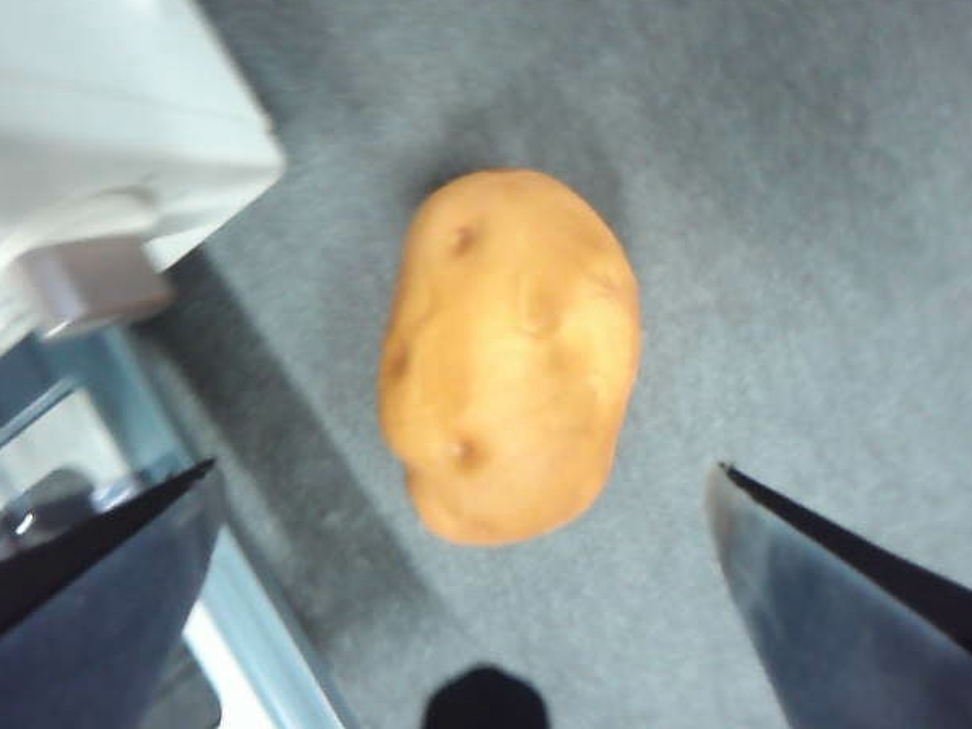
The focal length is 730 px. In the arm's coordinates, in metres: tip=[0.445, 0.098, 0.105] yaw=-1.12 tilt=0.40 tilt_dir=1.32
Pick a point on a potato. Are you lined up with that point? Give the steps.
Potato: at (508, 354)
Spot straight below the gripper: (520, 435)
Error right in the image ≈ -0.002 m
Error up in the image ≈ 0.018 m
Image right, in the arm's axes = (cos(yaw), sin(yaw)) = (cos(-1.12), sin(-1.12)) = (0.436, -0.900)
Image up, in the arm's axes = (-sin(yaw), cos(yaw)) = (0.900, 0.436)
Move = error right · image right + error up · image up = -0.002 · (0.436, -0.900) + 0.018 · (0.900, 0.436) = (0.015, 0.010) m
New position = tip + move = (0.445, 0.098) + (0.015, 0.010) = (0.460, 0.108) m
Distance to move = √(0.015² + 0.010²) = 0.018 m
Lined up (within 0.02 m)? 0.018 < 0.02, so yes
